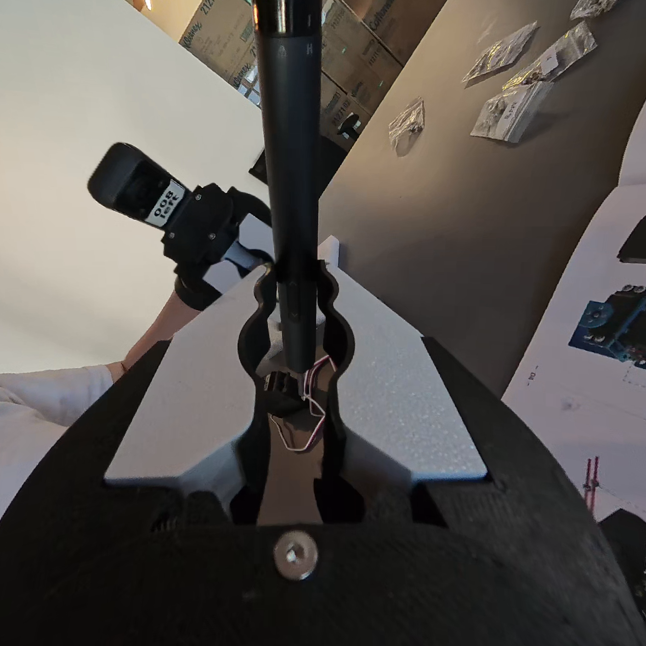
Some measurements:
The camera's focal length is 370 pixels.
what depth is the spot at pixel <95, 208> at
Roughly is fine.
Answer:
211 centimeters.
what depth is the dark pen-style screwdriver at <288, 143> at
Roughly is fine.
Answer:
10 centimeters.
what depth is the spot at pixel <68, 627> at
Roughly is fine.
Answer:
4 centimeters.
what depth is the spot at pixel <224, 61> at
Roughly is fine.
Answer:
216 centimeters.
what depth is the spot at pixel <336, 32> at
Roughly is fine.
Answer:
232 centimeters.
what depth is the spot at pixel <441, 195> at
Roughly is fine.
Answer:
31 centimeters.
